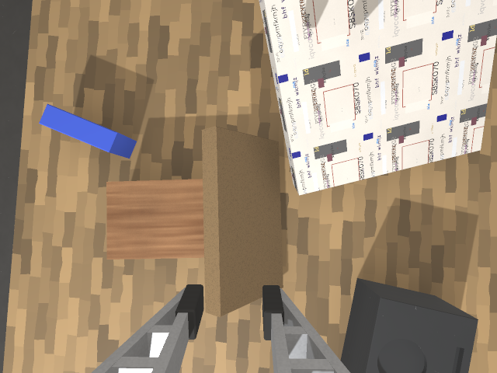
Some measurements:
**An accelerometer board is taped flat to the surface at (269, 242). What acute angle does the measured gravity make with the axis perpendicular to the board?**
52°

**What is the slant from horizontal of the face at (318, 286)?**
0°

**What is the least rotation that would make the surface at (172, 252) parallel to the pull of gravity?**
90°

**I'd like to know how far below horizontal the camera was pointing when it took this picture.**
87°

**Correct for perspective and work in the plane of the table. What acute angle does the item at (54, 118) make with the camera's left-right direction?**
22°

